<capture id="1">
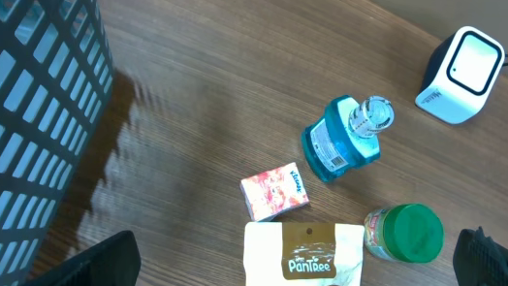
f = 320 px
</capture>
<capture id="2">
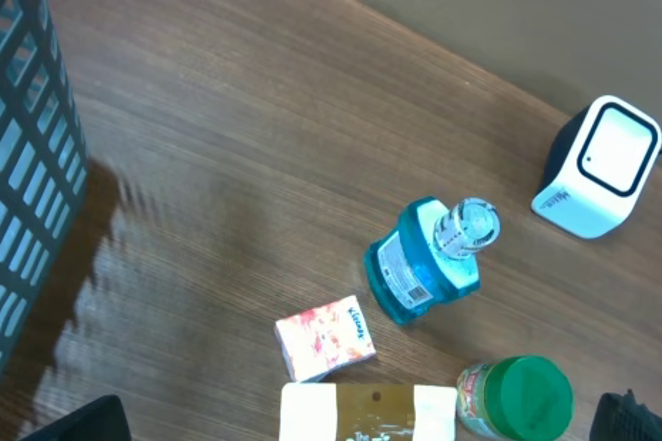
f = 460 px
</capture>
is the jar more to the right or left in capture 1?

Right.

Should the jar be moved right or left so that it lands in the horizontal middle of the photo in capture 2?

Left.

